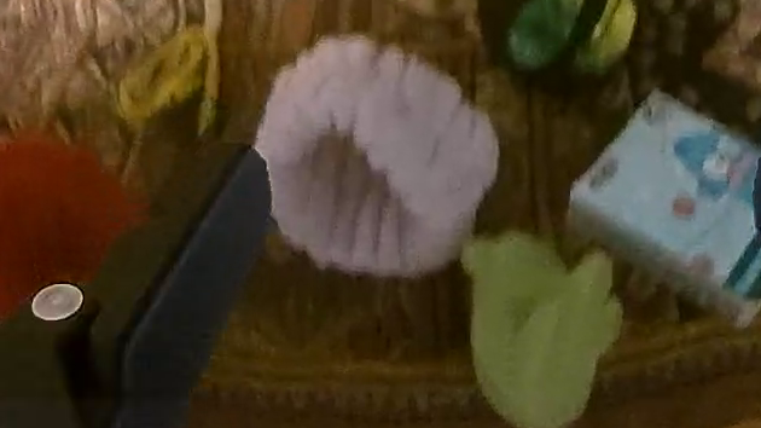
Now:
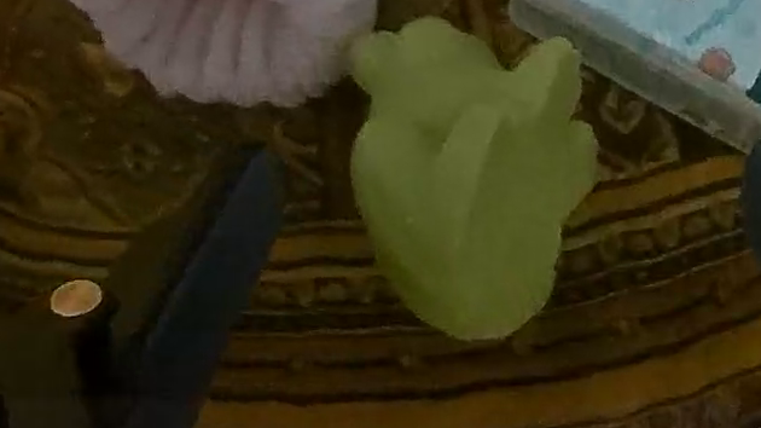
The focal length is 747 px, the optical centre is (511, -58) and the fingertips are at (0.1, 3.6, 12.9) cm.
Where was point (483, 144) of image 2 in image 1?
[551, 323]
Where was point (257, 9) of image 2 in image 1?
[391, 214]
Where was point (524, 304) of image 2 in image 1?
[569, 412]
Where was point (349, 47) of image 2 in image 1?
[459, 247]
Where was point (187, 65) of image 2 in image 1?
[341, 249]
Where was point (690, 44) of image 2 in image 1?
[687, 249]
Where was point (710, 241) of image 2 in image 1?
[696, 374]
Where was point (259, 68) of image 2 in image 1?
[392, 253]
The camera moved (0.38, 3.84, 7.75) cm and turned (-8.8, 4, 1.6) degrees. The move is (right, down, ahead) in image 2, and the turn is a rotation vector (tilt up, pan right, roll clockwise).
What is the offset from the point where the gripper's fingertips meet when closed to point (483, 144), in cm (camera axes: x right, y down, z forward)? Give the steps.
Match in image 1: (551, 323)
Lens distortion: too large to triangulate
Estimated depth ~ 11.3 cm
Right of the camera = (x - centre x) * depth / focal length = (483 - 511) * 11.3 / 747 = -0.4 cm
Down from the camera = (y - centre y) * depth / focal length = (144 - (-58)) * 11.3 / 747 = 3.1 cm
From the fingertips = (right, down, depth) - fingertips = (-0.4, 3.1, 11.3) - (0.1, 3.6, 12.9) = (-0.5, -0.5, -1.6) cm
Would the fingertips close on that exact spot? yes
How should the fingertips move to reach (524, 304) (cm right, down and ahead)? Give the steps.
Match in image 1: (569, 412)
Lens distortion: too large to triangulate
Estimated depth ~ 12.6 cm
Right of the camera ~ 0.2 cm
Down from the camera ~ 6.6 cm
From the fingertips = (right, down, depth) - fingertips = (0.2, 6.6, 12.6) - (0.1, 3.6, 12.9) = (0.1, 3.0, -0.3) cm
Would the fingertips close on that exact spot? no
